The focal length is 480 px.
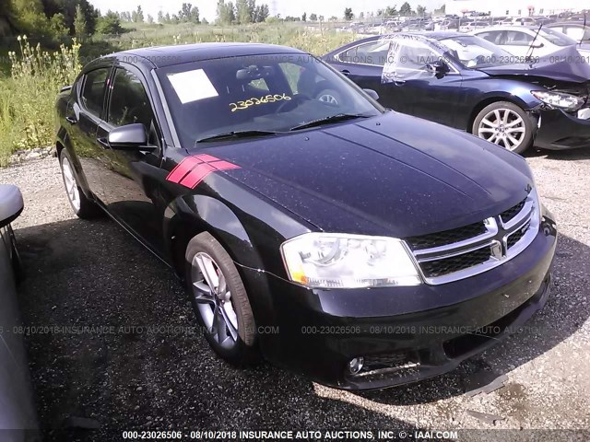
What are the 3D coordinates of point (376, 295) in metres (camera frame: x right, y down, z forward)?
(0.33, 0.30, 1.95)

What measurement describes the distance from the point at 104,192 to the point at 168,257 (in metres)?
1.21

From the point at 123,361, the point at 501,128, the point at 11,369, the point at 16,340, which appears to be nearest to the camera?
the point at 11,369

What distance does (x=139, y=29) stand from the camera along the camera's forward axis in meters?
37.8

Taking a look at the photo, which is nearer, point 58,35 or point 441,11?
point 58,35

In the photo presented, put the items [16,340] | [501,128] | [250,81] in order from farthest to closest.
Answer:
[501,128] > [250,81] > [16,340]

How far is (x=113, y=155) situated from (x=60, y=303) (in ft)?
3.64

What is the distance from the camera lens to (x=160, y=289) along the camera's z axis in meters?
3.45

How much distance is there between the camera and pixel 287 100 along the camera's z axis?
10.6ft

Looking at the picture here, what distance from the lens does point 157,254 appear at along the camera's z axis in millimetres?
3232

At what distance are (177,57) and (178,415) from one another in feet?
7.57

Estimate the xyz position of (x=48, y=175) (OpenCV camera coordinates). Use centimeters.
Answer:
(-328, -61, 640)

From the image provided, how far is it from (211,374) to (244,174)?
3.56 feet

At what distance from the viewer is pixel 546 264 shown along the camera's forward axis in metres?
2.42

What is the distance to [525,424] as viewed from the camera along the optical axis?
215 centimetres

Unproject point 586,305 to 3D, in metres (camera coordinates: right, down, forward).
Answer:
(1.80, 0.52, 2.98)

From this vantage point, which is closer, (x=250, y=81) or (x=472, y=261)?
(x=472, y=261)

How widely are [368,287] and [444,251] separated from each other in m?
0.37

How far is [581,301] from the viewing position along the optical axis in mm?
3012

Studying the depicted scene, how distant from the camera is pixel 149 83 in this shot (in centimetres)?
311

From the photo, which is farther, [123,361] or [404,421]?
[123,361]

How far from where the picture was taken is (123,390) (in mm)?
2512

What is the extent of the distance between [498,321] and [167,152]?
199 cm
